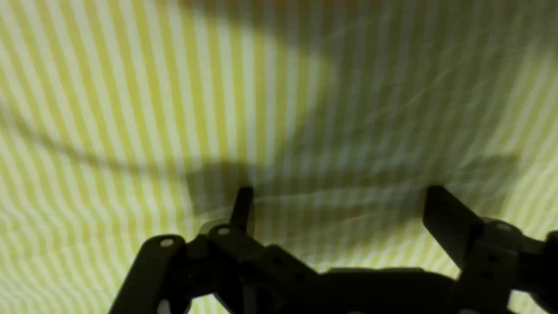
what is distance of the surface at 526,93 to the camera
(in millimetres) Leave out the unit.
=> 130
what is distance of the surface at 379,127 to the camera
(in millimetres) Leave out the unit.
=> 137
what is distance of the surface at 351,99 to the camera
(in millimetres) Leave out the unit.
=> 130
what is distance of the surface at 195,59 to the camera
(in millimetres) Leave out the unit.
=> 121
